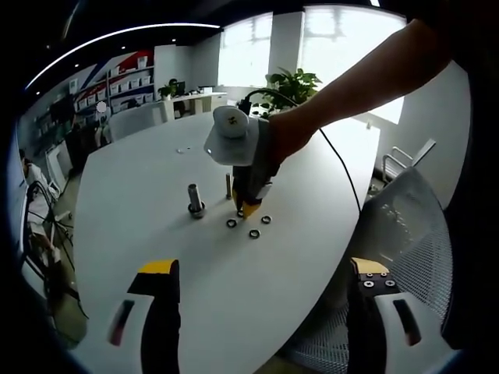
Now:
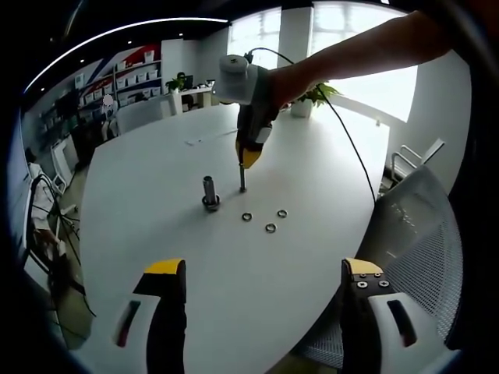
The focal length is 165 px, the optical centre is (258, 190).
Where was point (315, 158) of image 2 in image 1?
[302, 164]
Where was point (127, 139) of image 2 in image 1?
[119, 146]
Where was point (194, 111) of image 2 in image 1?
[186, 118]
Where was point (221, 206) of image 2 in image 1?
[206, 213]
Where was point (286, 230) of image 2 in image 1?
[270, 235]
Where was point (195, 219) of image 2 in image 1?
[181, 226]
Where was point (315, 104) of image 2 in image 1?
hidden
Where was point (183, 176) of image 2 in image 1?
[172, 184]
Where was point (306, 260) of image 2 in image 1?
[289, 265]
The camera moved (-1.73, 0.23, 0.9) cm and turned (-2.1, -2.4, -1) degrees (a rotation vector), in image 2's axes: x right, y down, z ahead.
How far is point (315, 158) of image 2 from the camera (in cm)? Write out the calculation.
In image 1: (302, 164)
Lens distortion: small
Without the rotation = (302, 164) rotated by (2.1, 2.4, 1) degrees = (310, 158)
Shift in x = 310 - 315 = -5 px, too small to triangulate
Depth by eye: about 50.3 cm
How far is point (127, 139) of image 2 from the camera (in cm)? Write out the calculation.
In image 1: (119, 146)
Lens distortion: too large to triangulate
Depth by eye: about 64.2 cm
